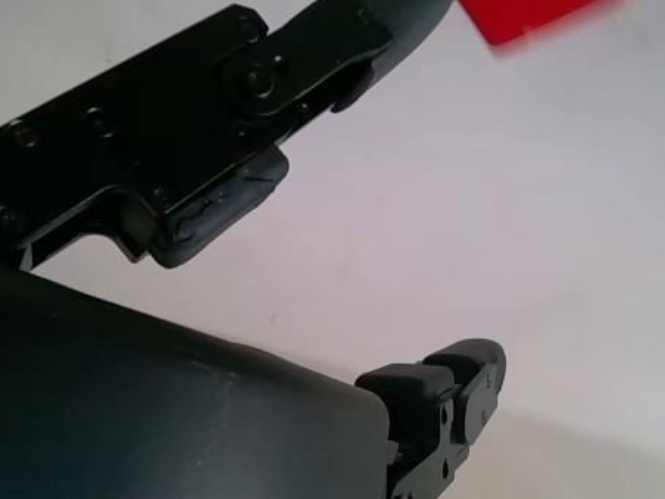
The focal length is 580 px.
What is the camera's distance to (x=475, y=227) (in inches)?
15.02

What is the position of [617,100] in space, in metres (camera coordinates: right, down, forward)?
(0.135, -0.071, 0.272)

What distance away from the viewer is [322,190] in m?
0.38

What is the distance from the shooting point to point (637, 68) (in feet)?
0.84

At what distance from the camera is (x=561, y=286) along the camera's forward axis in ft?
1.38

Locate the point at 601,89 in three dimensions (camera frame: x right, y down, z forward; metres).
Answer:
(0.126, -0.075, 0.268)

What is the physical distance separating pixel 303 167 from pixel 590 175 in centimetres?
16.7

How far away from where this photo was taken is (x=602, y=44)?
24.8 cm

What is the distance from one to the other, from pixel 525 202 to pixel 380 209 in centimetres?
9.3

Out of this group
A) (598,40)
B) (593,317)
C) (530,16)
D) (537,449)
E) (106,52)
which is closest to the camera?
(530,16)

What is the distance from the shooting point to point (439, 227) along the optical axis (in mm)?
390

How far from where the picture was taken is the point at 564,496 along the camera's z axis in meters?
0.69

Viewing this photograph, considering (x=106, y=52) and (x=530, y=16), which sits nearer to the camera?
(x=530, y=16)

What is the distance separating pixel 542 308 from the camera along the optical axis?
45.4cm

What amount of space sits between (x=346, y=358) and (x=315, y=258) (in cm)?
20.8

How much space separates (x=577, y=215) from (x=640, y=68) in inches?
4.45

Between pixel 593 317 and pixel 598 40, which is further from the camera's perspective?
pixel 593 317

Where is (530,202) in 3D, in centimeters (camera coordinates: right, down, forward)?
(12.0, -2.8, 34.9)

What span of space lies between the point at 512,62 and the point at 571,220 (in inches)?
5.11

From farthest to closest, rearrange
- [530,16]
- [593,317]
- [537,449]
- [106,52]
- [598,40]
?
[537,449]
[593,317]
[106,52]
[598,40]
[530,16]

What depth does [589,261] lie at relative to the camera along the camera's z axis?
15.26 inches

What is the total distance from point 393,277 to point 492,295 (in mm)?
78

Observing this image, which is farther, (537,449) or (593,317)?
(537,449)
